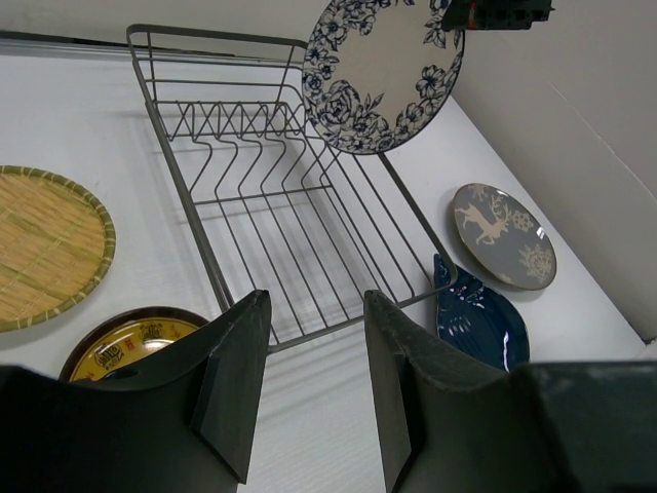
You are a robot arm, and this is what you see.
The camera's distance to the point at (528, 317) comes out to 61.1 cm.
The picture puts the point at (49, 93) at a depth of 48.6 cm.
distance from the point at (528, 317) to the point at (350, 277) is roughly 30.0 cm
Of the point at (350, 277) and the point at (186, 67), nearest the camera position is the point at (350, 277).
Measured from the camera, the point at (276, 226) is 51.5 cm away.
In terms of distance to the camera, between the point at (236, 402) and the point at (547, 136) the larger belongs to the point at (547, 136).
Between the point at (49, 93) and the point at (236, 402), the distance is 55.5 cm.
